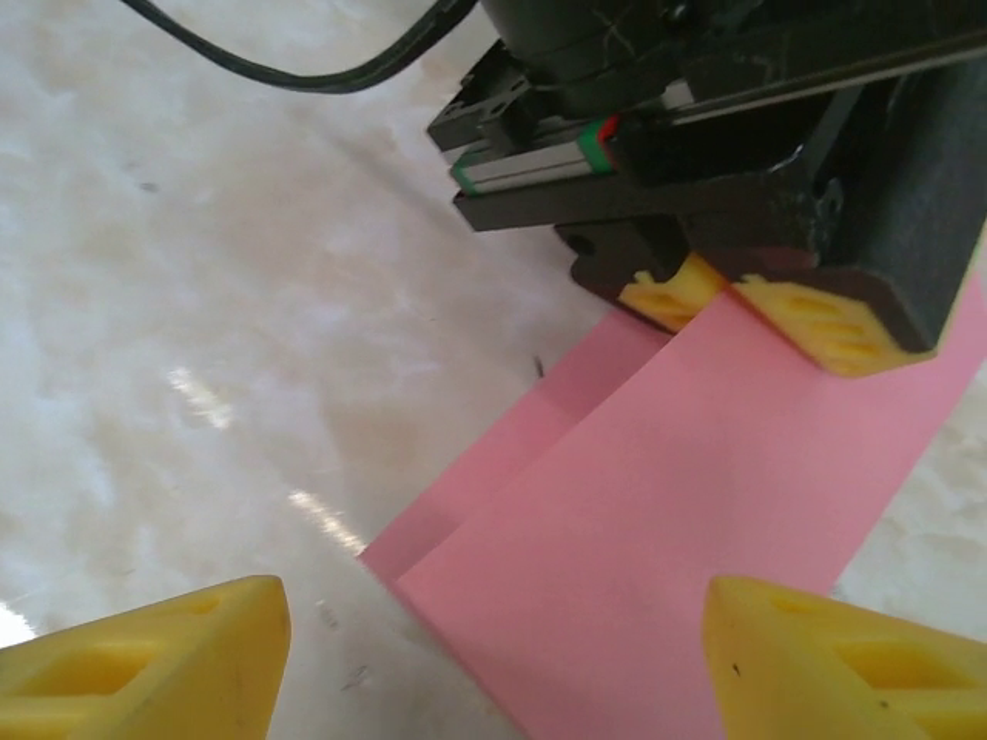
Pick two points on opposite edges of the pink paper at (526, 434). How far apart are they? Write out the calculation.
True size ≈ 10.5 cm
Endpoints: (378, 577), (642, 324)
Size in pixels = √((642 − 378)² + (577 − 324)²) = 366 px
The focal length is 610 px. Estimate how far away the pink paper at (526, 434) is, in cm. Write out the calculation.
Distance from the camera = focal length × true size ÷ size in pixels = 610 × 10.5 ÷ 366 = 17.5 cm
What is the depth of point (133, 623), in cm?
7.4
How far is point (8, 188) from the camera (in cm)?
17.3
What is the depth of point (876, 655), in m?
0.070
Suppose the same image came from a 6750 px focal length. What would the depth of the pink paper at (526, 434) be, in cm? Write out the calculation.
Distance from the camera = focal length × true size ÷ size in pixels = 6750 × 10.5 ÷ 366 = 193.6 cm
